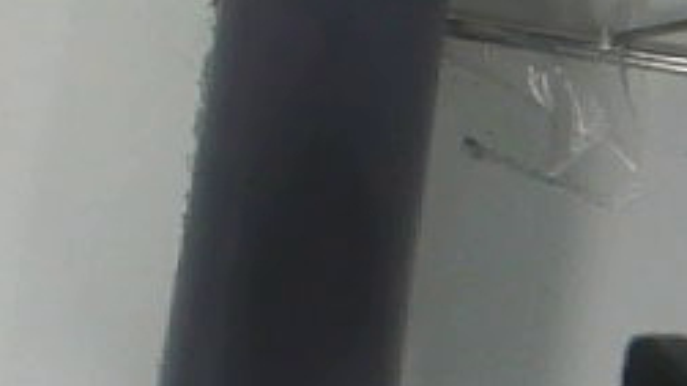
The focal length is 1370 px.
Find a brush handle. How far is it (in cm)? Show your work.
Position in the image: (321, 160)
Opposite edges: (204, 115), (429, 145)
Span in the image = sqrt((429 - 204)^2 + (145 - 115)^2) = 227 px
True span ≈ 3.1 cm
Distance from the camera = focal length * true span / span in the image = 1370 * 3.1 / 227 = 18.7 cm
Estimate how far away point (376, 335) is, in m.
0.180
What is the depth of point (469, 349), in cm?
25.6
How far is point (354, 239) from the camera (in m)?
0.178
